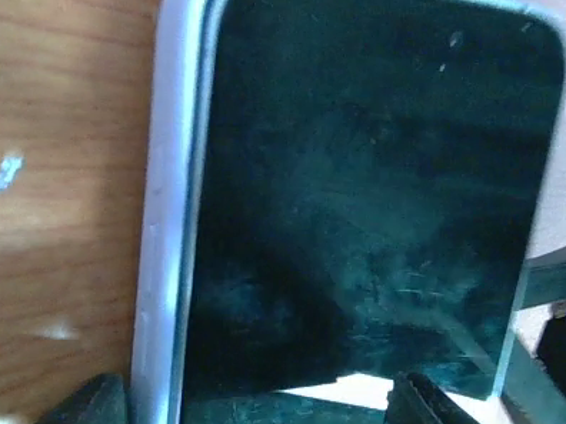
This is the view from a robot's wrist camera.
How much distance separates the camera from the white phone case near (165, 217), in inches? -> 3.4 inches.
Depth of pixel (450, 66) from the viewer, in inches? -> 4.1 inches.
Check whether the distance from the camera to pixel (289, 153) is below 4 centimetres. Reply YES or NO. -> NO.
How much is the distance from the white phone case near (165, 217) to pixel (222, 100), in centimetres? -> 2.0 centimetres.
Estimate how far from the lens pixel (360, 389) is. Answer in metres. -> 0.117 metres.
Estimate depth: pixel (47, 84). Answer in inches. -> 3.0 inches.
